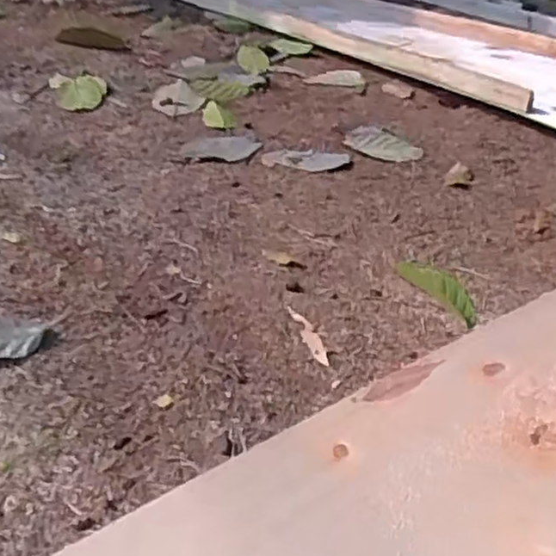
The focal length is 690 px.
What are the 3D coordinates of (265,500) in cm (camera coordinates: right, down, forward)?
(-1.2, 21.4, 66.1)

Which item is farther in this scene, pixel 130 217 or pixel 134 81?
pixel 134 81

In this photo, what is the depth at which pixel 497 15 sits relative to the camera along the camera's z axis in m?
2.442

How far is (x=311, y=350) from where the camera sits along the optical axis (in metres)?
0.949

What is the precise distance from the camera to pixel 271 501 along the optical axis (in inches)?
26.01

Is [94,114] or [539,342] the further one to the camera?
[94,114]

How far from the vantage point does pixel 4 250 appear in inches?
43.52

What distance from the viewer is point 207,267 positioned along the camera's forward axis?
1.104 metres

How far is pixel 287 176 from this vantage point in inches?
54.52

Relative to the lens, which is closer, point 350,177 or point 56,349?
point 56,349

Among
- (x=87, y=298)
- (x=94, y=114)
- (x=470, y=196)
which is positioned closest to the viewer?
(x=87, y=298)

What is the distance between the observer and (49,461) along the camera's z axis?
773 mm

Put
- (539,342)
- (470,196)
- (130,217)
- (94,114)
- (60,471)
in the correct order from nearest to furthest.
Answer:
1. (60,471)
2. (539,342)
3. (130,217)
4. (470,196)
5. (94,114)

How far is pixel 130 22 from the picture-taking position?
208.6 centimetres

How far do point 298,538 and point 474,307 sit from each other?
1.717 ft

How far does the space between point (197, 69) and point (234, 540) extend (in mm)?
1434

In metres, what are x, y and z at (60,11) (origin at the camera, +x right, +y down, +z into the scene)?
(-0.656, -0.808, 2.166)

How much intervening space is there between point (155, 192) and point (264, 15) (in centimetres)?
113.2

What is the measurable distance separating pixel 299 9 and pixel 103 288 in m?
1.568

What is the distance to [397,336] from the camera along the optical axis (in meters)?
0.978

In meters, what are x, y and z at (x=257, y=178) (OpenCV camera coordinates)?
(-0.039, -0.196, 1.372)

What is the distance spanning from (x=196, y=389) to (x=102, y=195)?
0.528 meters

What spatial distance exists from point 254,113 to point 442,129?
445 millimetres
